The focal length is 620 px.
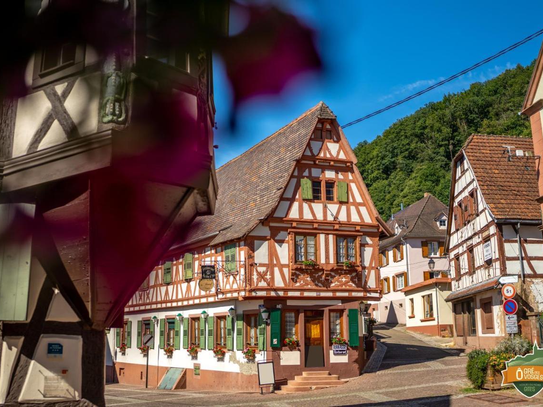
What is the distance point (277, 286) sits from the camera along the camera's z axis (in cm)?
2208

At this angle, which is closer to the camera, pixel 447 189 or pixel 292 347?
pixel 292 347

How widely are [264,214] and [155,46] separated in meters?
20.5

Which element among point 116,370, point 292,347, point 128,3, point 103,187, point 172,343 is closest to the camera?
point 128,3

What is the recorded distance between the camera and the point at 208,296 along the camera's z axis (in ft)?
82.1

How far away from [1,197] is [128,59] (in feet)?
15.6

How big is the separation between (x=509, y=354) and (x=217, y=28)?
15993mm

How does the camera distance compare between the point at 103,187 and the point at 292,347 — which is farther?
the point at 292,347

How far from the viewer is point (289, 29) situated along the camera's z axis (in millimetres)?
1367

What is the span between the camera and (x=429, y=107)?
73.8m

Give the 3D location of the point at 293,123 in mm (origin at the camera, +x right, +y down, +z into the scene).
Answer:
(967, -3460, 26548)

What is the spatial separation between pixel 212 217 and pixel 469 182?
11.9m

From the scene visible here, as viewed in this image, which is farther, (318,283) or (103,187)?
(318,283)

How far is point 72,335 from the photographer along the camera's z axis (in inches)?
301

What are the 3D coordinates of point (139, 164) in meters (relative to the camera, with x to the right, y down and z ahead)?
(-1.15, -0.34, 5.32)

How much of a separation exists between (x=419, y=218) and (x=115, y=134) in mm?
42545

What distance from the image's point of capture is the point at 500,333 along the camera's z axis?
25089 mm

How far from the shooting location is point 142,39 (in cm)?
202

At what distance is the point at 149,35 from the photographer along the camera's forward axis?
1864 millimetres

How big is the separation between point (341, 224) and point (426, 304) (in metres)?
17.8

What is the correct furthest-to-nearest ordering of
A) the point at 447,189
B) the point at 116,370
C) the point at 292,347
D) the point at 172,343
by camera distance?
the point at 447,189
the point at 116,370
the point at 172,343
the point at 292,347

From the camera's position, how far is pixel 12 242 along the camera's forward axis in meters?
2.51

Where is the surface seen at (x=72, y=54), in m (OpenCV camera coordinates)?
(-0.71, -0.53, 2.19)
